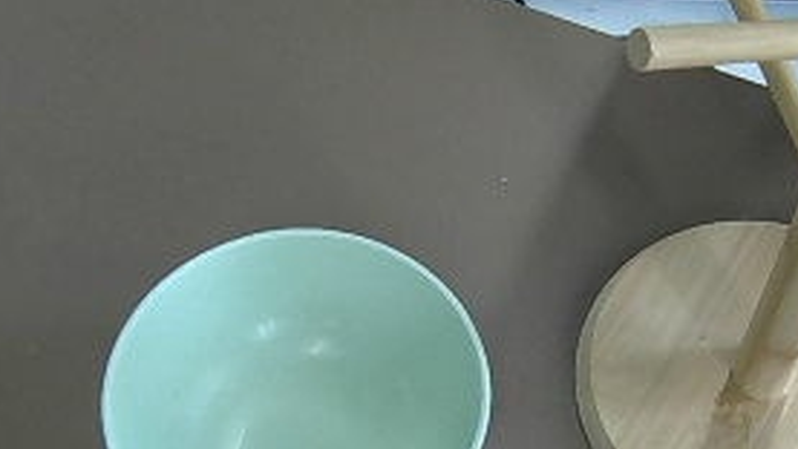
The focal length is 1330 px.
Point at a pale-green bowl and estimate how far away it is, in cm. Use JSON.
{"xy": [295, 404], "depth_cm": 51.4}
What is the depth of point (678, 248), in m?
0.560
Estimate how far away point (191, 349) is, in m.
0.495
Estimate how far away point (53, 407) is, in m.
0.519
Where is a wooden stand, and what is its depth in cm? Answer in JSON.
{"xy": [761, 384], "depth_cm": 51.7}
